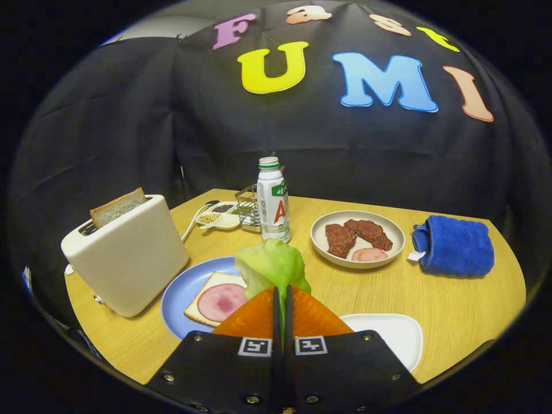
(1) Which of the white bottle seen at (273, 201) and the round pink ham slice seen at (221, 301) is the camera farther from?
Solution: the white bottle
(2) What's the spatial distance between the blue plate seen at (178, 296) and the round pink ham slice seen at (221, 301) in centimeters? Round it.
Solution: 8 centimetres
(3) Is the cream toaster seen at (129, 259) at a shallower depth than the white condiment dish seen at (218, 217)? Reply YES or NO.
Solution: YES
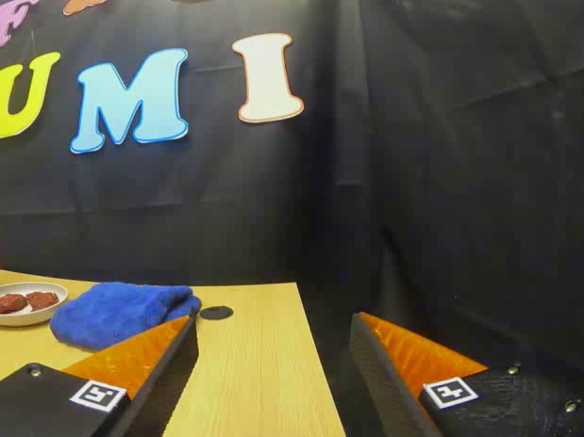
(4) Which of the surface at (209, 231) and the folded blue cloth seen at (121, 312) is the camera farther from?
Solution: the surface at (209, 231)
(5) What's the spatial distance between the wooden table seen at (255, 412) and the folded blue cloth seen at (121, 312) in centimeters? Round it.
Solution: 23 centimetres
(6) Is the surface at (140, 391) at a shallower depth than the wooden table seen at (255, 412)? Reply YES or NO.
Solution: YES
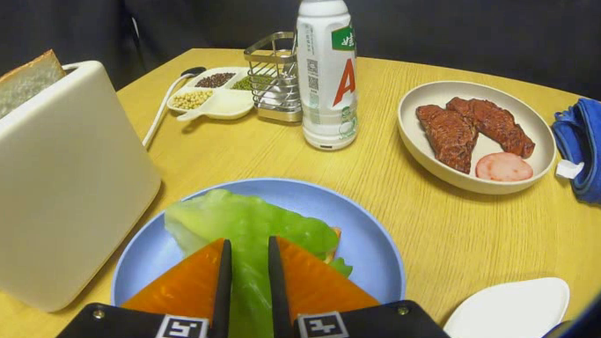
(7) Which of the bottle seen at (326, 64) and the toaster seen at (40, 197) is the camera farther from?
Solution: the bottle
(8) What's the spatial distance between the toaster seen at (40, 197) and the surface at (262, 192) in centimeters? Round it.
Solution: 18 centimetres
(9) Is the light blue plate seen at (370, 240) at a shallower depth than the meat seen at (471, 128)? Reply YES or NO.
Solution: YES
